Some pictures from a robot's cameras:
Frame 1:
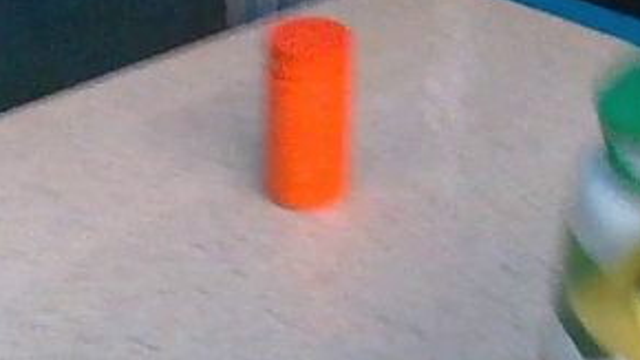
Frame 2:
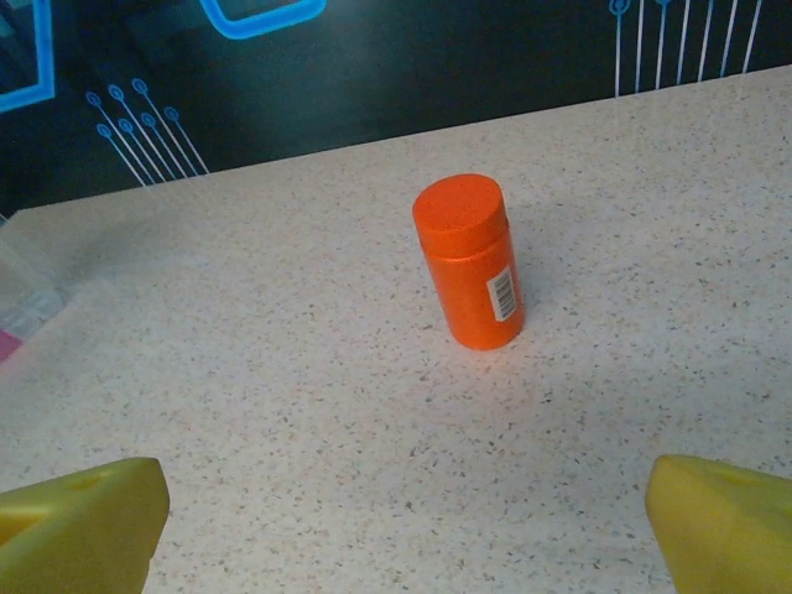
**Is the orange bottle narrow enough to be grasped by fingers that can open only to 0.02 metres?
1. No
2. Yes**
1. No

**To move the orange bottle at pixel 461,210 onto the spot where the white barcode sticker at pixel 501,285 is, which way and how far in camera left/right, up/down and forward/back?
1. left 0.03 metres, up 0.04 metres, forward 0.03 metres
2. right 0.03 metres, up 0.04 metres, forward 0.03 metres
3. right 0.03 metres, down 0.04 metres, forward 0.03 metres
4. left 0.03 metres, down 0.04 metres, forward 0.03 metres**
3. right 0.03 metres, down 0.04 metres, forward 0.03 metres

